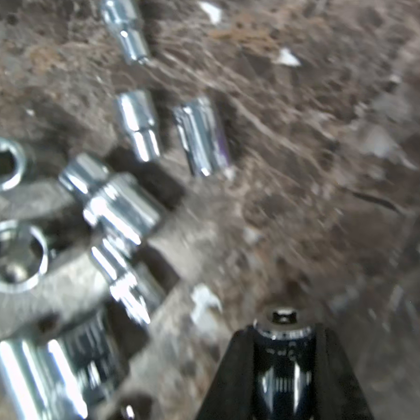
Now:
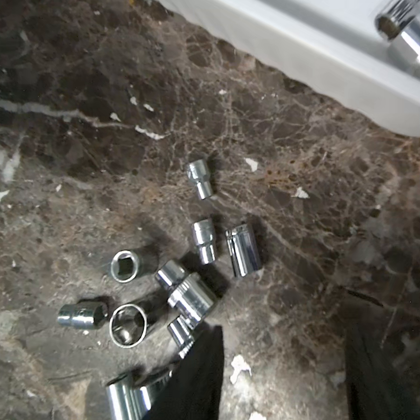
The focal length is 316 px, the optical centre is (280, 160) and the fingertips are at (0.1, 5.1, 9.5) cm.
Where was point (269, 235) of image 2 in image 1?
[242, 119]
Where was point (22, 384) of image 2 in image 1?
out of view
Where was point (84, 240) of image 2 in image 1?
out of view
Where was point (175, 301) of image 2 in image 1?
[97, 215]
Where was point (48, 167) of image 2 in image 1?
out of view
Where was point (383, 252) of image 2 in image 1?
[400, 140]
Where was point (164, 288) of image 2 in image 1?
[79, 199]
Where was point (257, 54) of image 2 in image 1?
out of view
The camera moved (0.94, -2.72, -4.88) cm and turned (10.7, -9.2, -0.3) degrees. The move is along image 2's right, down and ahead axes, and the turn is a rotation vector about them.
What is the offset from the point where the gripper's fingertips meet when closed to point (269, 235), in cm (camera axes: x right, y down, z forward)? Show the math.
Match in image 1: (242, 119)
Lens distortion: small, but non-square pixels can throw off triangulation
Depth by eye ≈ 15.6 cm
Right of the camera ≈ -0.5 cm
Down from the camera ≈ 3.4 cm
Offset = (right, down, depth) - fingertips = (-0.5, 3.4, 15.6) - (0.1, 5.1, 9.5) = (-0.6, -1.7, 6.1) cm
Between the fingers? no
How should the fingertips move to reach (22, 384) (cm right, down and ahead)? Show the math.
Match in image 1: out of view, so can't triangulate
Depth by eye ≈ 15.2 cm
Right of the camera ≈ -12.5 cm
Down from the camera ≈ 10.1 cm
Offset = (right, down, depth) - fingertips = (-12.5, 10.1, 15.2) - (0.1, 5.1, 9.5) = (-12.6, 5.0, 5.7) cm
Between the fingers? no
